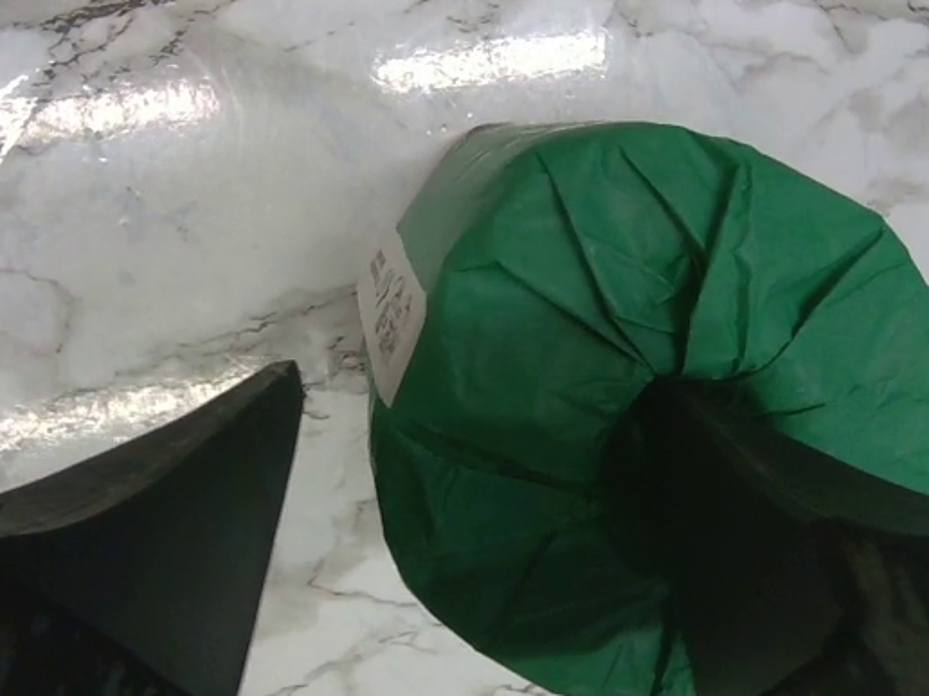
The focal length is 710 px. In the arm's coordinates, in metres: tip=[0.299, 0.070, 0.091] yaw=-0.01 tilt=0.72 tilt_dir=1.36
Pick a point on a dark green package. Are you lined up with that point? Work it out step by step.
Dark green package: at (584, 261)
Where the gripper would land if it went straight down: (465, 381)
Gap right in the image ≈ 0.015 m
Gap up in the image ≈ 0.029 m
Image right, in the arm's axes = (cos(yaw), sin(yaw)) = (cos(-0.01), sin(-0.01)) = (1.000, -0.010)
Image up, in the arm's axes = (-sin(yaw), cos(yaw)) = (0.010, 1.000)
Move = gap right · image right + gap up · image up = 0.015 · (1.000, -0.010) + 0.029 · (0.010, 1.000) = (0.015, 0.029) m
Goal = tip + move = (0.299, 0.070) + (0.015, 0.029) = (0.314, 0.099) m
Distance to move = √(0.015² + 0.029²) = 0.033 m
Lined up (within 0.02 m)? 0.033 ≥ 0.02, so no
